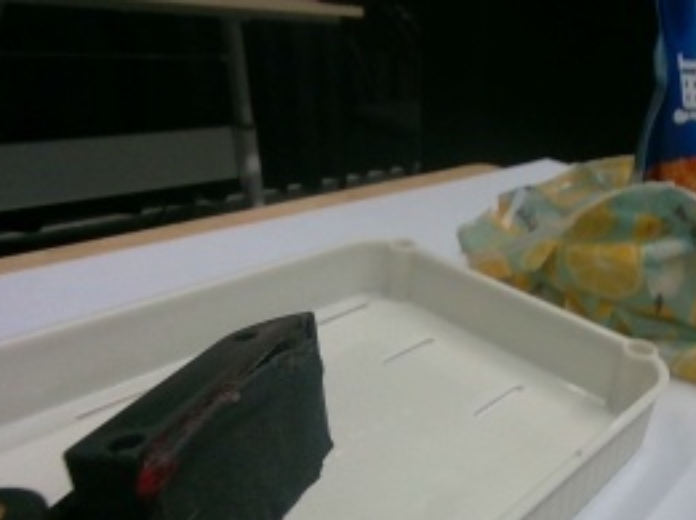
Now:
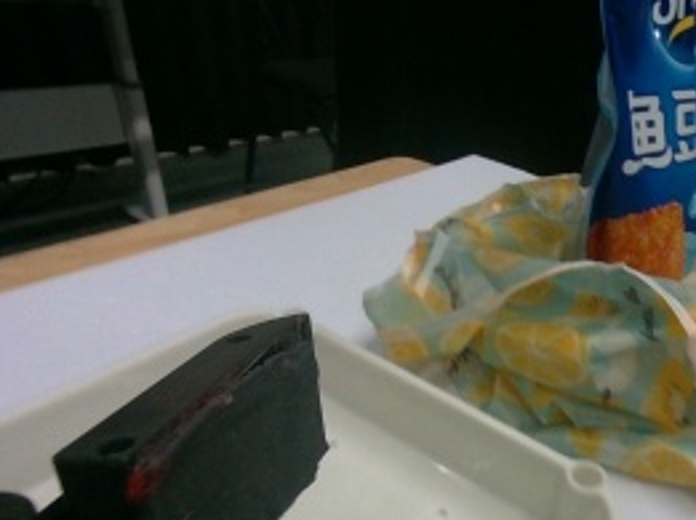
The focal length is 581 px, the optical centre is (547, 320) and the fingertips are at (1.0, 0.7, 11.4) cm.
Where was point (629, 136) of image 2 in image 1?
[679, 92]
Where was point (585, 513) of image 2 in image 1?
[638, 380]
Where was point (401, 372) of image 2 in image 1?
[488, 279]
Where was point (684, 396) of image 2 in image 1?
out of view
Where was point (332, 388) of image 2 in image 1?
[428, 301]
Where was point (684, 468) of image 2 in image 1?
out of view
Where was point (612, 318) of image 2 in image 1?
[664, 237]
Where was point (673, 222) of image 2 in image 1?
out of view
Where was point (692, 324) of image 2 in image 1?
out of view
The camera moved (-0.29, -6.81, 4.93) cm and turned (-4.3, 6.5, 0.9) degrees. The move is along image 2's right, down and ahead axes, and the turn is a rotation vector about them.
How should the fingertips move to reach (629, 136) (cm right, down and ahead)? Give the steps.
Same point in image 1: (679, 92)
Lens distortion: small
Corrected for the turn = (679, 92) rotated by (4.3, -6.5, -0.9) degrees = (610, 43)
Shift in y = 43 - 136 = -93 px
Pixels from centre = 43 - 320 = -277 px
Depth = (focal length * move down - pixels from centre * move ahead) / shift = (581 * (-6.81) - (-277) * 4.93) / (-93) = (-3956.61 - (-1365.61)) / (-93) = -2591 / (-93) = 27.9 cm
Right of the camera = (x - centre x) * depth / focal length = (629 - 547) * 27.9 / 581 = 3.9 cm
Down from the camera = (y - centre y) * depth / focal length = (136 - 320) * 27.9 / 581 = -8.8 cm
From the fingertips = (right, down, depth) - fingertips = (3.9, -8.8, 27.9) - (1.0, 0.7, 11.4) = (2.9, -9.5, 16.5) cm
Would the fingertips close on that exact spot? no
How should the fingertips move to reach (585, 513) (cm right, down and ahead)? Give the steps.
Same point in image 1: (638, 380)
Lens distortion: small
Corrected for the turn = (638, 380) rotated by (4.3, -6.5, -0.9) degrees = (572, 335)
Shift in y = 335 - 513 = -178 px
Pixels from centre = 335 - 320 = 15 px
Depth = (focal length * move down - pixels from centre * move ahead) / shift = (581 * (-6.81) - 15 * 4.93) / (-178) = (-3956.61 - 73.95) / (-178) = -4030.56 / (-178) = 22.6 cm
Right of the camera = (x - centre x) * depth / focal length = (585 - 547) * 22.6 / 581 = 1.5 cm
Down from the camera = (y - centre y) * depth / focal length = (513 - 320) * 22.6 / 581 = 7.5 cm
From the fingertips = (right, down, depth) - fingertips = (1.5, 7.5, 22.6) - (1.0, 0.7, 11.4) = (0.5, 6.8, 11.2) cm
Would the fingertips close on that exact spot? no
